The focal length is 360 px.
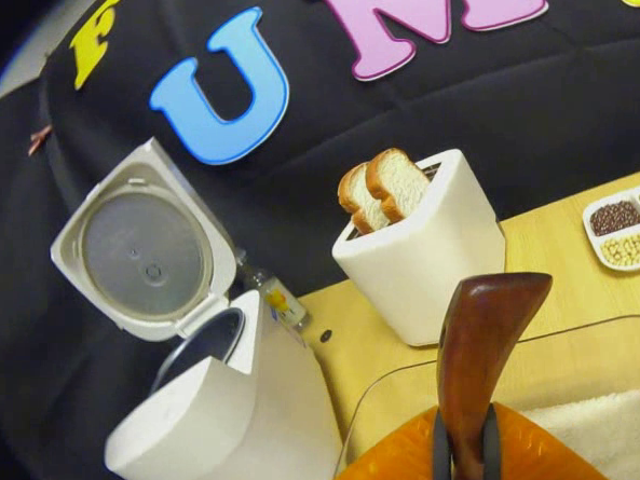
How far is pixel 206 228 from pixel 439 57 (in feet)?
1.486

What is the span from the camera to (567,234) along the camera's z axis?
354 mm

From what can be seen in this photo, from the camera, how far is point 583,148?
1.455 feet

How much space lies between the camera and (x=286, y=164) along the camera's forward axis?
2.246 feet

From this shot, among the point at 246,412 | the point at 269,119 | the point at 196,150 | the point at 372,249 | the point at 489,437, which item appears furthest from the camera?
the point at 196,150

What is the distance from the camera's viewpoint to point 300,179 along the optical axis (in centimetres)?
69.1

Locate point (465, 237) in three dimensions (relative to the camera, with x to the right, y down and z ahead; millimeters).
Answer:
(134, -3, 300)

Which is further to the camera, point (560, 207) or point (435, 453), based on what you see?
point (560, 207)

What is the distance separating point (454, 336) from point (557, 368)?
0.217 meters

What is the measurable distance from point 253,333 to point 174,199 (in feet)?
0.697

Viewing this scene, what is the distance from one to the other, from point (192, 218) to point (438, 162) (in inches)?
12.46

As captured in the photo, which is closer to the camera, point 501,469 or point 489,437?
point 501,469

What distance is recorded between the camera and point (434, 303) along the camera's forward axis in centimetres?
31.6

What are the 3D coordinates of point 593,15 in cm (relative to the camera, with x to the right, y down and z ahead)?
(37.6, -44.5, 31.8)

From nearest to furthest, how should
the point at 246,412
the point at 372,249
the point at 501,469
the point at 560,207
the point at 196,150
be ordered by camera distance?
1. the point at 501,469
2. the point at 246,412
3. the point at 372,249
4. the point at 560,207
5. the point at 196,150

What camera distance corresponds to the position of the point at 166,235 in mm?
430

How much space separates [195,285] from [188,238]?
7.6 centimetres

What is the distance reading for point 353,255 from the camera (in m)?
0.325

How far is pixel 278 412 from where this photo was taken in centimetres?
25.6

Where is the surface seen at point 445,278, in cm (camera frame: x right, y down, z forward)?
(11.2, 4.0, 29.7)

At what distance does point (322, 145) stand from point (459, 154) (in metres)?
0.313

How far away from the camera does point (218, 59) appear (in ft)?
2.006

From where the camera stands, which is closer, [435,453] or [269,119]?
[435,453]
